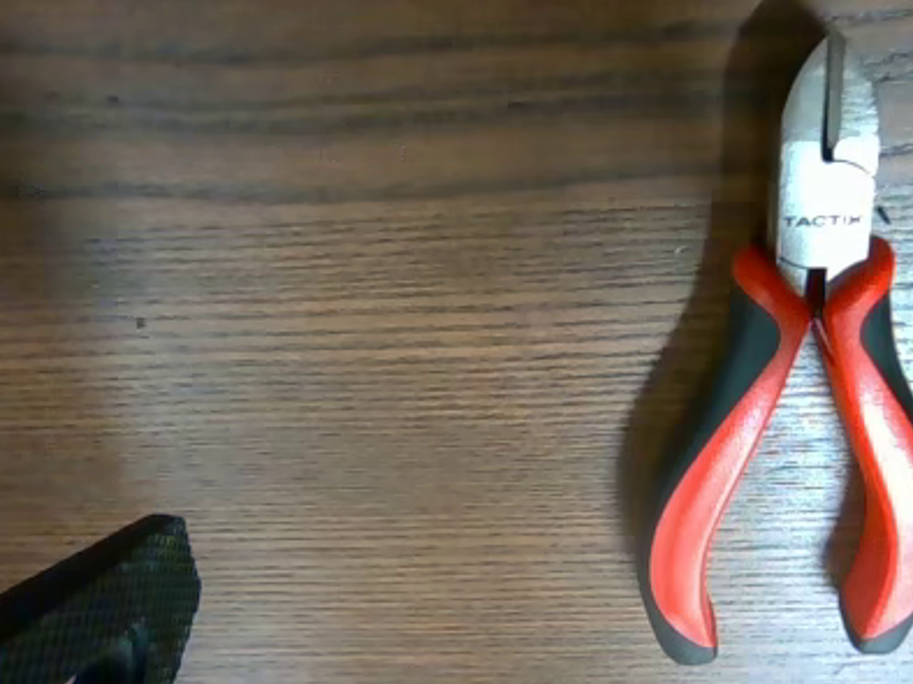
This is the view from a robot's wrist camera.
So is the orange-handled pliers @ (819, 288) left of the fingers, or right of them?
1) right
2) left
1)
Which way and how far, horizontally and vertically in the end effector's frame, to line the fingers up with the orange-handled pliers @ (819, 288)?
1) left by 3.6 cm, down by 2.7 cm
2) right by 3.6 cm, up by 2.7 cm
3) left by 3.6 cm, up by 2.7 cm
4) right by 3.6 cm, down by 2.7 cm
2)
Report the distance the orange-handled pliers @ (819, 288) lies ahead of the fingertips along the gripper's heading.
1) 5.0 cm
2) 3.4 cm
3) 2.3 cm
3)
